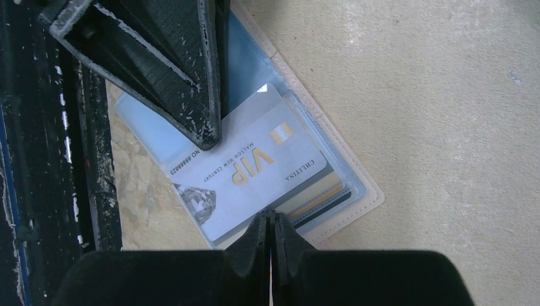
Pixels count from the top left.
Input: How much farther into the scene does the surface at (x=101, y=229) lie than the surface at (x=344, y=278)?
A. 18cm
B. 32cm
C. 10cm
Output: A
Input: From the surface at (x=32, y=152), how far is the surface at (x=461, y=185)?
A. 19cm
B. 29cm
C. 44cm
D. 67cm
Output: B
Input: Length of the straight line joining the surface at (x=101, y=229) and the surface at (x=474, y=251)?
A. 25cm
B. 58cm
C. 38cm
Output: A
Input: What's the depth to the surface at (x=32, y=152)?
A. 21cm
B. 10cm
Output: A
